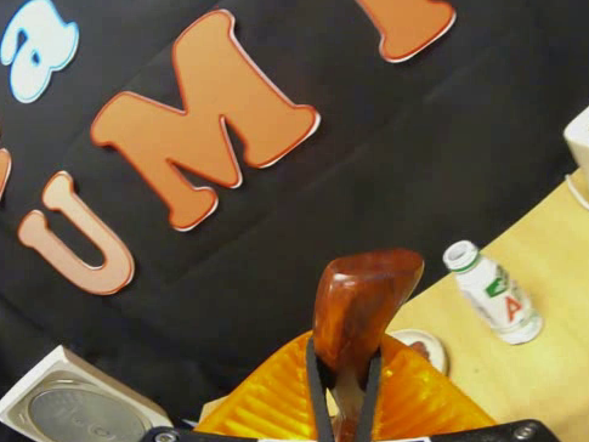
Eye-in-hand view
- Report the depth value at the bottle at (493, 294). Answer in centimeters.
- 39.8 cm
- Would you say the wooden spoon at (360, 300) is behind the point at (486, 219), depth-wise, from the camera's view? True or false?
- false
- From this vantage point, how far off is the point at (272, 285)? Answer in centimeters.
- 80.9 cm
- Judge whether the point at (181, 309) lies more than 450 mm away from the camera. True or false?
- true
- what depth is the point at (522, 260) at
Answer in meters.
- 0.563 m
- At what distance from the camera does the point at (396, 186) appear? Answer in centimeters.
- 70.6 cm
